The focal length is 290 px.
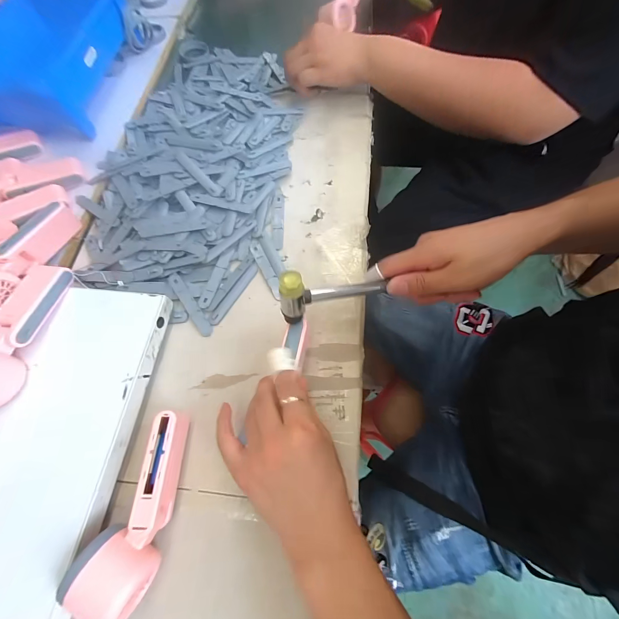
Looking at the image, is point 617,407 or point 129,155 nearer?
point 617,407

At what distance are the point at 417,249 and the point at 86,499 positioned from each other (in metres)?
0.393

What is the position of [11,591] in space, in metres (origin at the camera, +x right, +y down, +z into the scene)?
(-0.253, 0.239, 0.243)

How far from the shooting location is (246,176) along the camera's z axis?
42.9 cm

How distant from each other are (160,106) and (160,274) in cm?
34.1

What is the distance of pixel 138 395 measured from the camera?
0.315 meters

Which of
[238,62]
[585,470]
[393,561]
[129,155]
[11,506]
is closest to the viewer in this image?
[585,470]

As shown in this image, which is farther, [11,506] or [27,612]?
[11,506]

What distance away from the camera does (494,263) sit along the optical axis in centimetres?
25.7

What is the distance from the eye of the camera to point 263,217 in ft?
1.368

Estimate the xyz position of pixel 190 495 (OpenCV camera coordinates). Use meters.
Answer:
(-0.122, 0.190, 0.294)

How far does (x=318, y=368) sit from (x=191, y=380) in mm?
151

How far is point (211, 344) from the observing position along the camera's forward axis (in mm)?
358

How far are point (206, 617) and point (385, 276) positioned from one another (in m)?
0.505

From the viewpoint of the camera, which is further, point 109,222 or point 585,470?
point 109,222

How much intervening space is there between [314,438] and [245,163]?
402 millimetres

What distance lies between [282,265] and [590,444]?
35.6 centimetres

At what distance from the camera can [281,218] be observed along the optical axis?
42.2 cm

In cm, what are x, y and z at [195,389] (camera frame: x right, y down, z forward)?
(-13.4, 9.4, 33.6)

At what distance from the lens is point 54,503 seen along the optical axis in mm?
269

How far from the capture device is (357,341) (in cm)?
34.7

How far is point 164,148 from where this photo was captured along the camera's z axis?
454mm

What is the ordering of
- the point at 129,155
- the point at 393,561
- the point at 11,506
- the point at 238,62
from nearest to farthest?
1. the point at 11,506
2. the point at 393,561
3. the point at 129,155
4. the point at 238,62
